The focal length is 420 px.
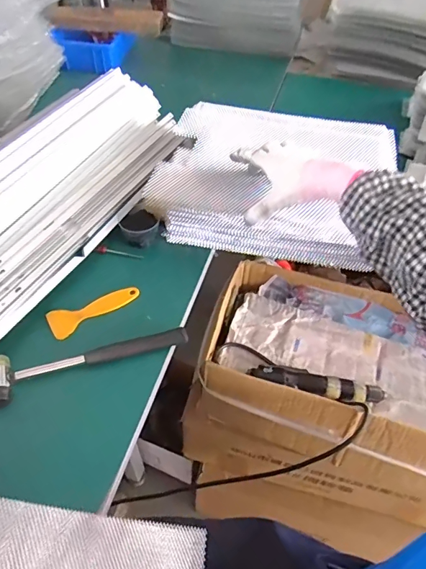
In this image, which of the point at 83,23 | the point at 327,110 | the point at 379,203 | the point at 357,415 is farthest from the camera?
the point at 327,110

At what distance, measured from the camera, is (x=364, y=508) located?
817 millimetres

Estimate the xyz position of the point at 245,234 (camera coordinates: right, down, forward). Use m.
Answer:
(0.051, -0.078, 0.651)

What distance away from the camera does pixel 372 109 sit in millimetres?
1025

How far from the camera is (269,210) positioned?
530mm

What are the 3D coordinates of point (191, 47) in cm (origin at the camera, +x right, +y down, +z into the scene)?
(-5.9, -64.0, 112.3)

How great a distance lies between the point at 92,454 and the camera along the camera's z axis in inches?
21.33

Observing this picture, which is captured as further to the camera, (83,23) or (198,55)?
(198,55)

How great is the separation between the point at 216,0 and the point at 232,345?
0.855 metres

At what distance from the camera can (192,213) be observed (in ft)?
2.121

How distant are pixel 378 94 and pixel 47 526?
42.35 inches

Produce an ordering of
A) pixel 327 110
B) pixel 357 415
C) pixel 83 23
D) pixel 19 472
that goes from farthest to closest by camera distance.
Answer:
1. pixel 327 110
2. pixel 83 23
3. pixel 357 415
4. pixel 19 472

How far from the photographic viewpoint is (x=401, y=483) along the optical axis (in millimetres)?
733

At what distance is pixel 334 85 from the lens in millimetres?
1060

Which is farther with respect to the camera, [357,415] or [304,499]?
[304,499]

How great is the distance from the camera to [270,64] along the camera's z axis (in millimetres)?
1102

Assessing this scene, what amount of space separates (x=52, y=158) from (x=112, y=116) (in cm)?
14.2

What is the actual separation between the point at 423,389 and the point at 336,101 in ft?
2.445

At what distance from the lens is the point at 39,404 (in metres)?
0.526

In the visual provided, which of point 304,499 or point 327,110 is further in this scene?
point 327,110

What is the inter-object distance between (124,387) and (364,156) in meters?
0.521

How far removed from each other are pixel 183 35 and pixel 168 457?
1111 mm

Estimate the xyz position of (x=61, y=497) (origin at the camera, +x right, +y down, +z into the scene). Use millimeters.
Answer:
(-188, 264, 517)
